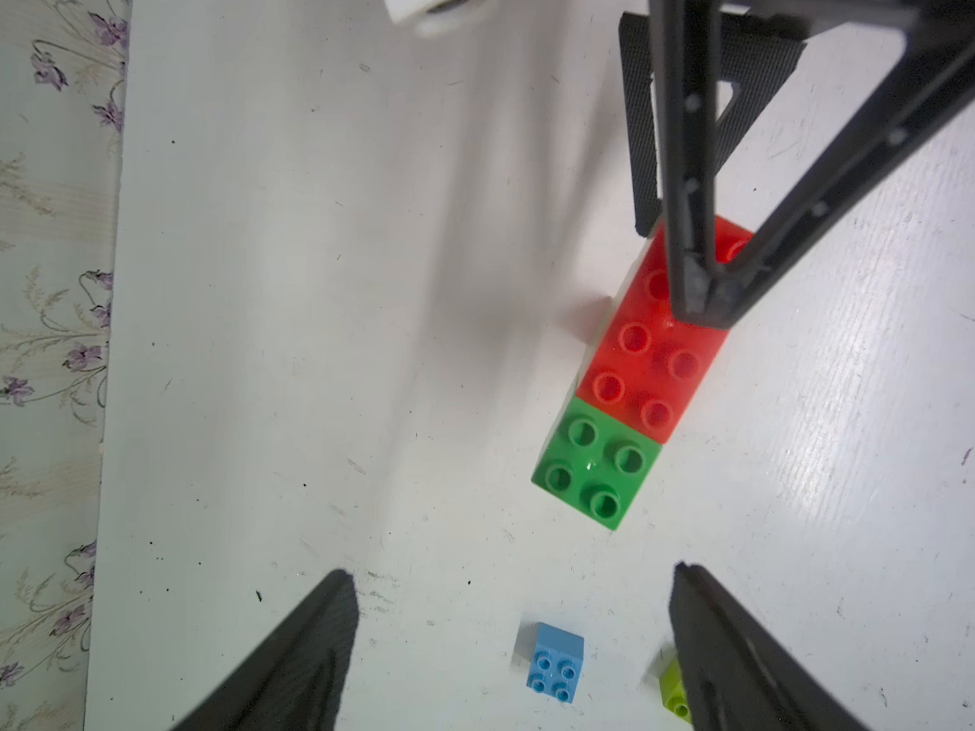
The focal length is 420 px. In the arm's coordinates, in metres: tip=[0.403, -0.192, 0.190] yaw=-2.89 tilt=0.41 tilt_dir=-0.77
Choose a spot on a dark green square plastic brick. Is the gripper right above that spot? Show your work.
Dark green square plastic brick: at (598, 459)
Spot straight below the gripper: (549, 501)
Offset right in the picture ≈ 0.015 m
Offset up in the picture ≈ 0.014 m
Picture right, in the arm's axes = (cos(yaw), sin(yaw)) = (cos(-2.89), sin(-2.89)) = (-0.969, -0.249)
Picture up, in the arm's axes = (-sin(yaw), cos(yaw)) = (0.249, -0.969)
Move = offset right · picture right + offset up · picture up = 0.015 · (-0.969, -0.249) + 0.014 · (0.249, -0.969) = (-0.011, -0.017) m
Goal = tip + move = (0.403, -0.192) + (-0.011, -0.017) = (0.392, -0.209) m
Length of the move = √((-0.011)² + (-0.017)²) = 0.02025 m
Lined up (within 0.02 m)? 0.02025 ≥ 0.02, so no
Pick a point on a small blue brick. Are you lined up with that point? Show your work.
Small blue brick: at (556, 664)
Spot straight below the gripper: (549, 501)
Offset right in the picture ≈ -0.014 m
Offset up in the picture ≈ -0.160 m
Picture right, in the arm's axes = (cos(yaw), sin(yaw)) = (cos(-2.89), sin(-2.89)) = (-0.969, -0.249)
Picture up, in the arm's axes = (-sin(yaw), cos(yaw)) = (0.249, -0.969)
Move = offset right · picture right + offset up · picture up = -0.014 · (-0.969, -0.249) + (-0.160) · (0.249, -0.969) = (-0.026, 0.159) m
Goal = tip + move = (0.403, -0.192) + (-0.026, 0.159) = (0.377, -0.033) m
Length of the move = √((-0.026)² + 0.159²) = 0.161 m
Lined up (within 0.02 m)? 0.161 ≥ 0.02, so no
